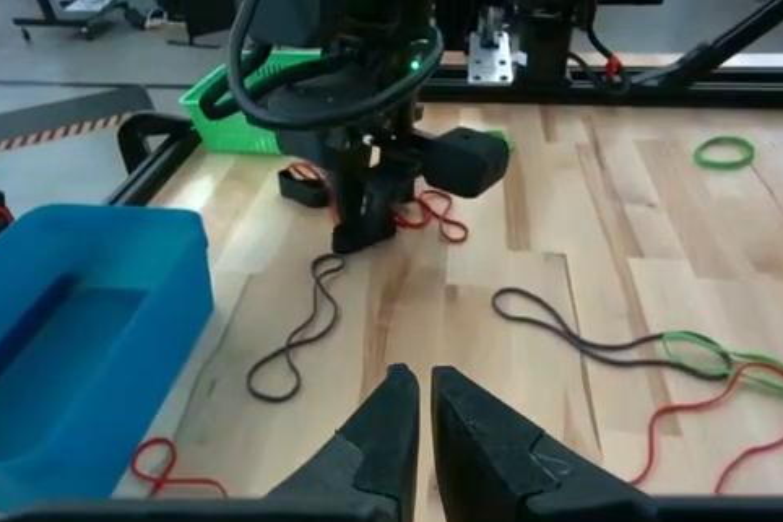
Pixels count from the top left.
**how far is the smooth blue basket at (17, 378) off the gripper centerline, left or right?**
From here, 23.2 centimeters to the left.

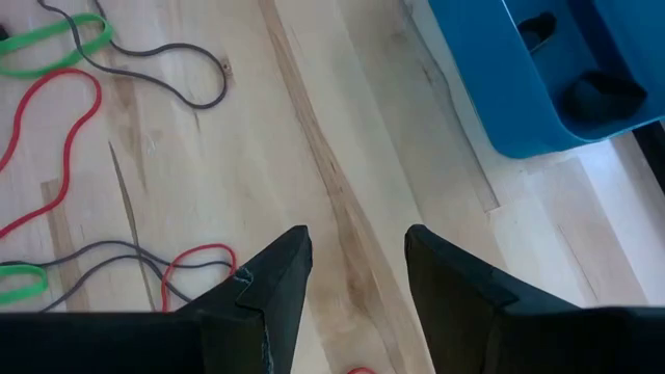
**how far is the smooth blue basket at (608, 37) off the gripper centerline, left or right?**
From here, 19.6 centimeters to the right.

